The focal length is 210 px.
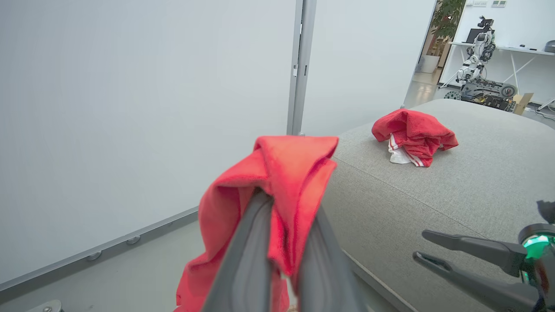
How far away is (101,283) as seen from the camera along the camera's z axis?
1.512 ft

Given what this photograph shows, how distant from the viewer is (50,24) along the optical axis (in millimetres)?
321

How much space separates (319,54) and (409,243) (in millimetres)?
628

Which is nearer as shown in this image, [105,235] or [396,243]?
[396,243]

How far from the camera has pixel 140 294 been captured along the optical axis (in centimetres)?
45.5

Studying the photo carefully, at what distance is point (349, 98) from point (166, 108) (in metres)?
0.754

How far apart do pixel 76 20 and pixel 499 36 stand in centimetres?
391.6

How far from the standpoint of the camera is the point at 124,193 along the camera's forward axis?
521 mm

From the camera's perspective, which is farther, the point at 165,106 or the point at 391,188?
the point at 165,106

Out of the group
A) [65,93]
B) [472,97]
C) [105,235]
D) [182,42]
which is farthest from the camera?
[472,97]

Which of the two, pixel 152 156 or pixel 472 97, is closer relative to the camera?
pixel 152 156

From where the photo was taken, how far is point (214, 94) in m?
0.564

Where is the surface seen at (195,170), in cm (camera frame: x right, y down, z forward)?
(-23.9, 6.0, 62.1)

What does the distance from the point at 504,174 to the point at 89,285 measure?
36.45 inches

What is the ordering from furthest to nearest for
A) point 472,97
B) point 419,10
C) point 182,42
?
point 472,97 > point 419,10 > point 182,42

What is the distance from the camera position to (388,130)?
49.9 centimetres

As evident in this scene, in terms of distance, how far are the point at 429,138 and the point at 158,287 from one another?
0.686m

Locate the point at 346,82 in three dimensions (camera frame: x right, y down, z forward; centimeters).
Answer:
(28.9, -28.3, 89.5)

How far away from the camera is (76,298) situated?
0.423 m

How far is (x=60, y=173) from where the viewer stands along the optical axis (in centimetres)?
42.0

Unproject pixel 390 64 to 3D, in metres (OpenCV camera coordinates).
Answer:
(0.558, -0.423, 1.045)

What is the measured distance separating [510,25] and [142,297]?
4058 mm

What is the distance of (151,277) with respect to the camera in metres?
0.491
